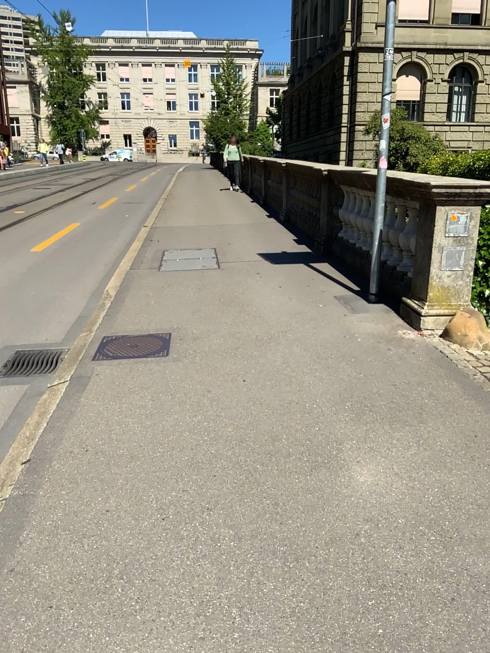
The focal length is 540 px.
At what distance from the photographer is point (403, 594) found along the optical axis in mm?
1696

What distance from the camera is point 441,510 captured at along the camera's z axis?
209cm

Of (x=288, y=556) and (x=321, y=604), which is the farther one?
(x=288, y=556)

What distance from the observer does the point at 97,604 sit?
5.56 feet

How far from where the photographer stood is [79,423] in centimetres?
282

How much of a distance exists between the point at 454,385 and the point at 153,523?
1960 mm

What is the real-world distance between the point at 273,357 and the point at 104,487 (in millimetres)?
1631

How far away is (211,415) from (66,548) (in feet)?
3.52

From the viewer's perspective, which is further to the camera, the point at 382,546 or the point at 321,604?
the point at 382,546

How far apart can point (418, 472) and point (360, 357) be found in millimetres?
1354

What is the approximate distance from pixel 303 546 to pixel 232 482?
473 millimetres

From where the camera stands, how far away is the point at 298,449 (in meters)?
2.52

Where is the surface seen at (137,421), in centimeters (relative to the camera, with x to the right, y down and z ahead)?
(-56, 50, 282)

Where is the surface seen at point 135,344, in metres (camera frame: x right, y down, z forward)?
(-0.78, 0.14, 3.85)

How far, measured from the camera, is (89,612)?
5.48 feet

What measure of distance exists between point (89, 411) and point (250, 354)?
46.5 inches

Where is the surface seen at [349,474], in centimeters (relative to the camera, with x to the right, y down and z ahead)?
(44, 64, 232)

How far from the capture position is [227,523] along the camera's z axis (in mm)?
2043

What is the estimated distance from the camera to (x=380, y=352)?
3.70 metres

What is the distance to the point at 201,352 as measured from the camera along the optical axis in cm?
374
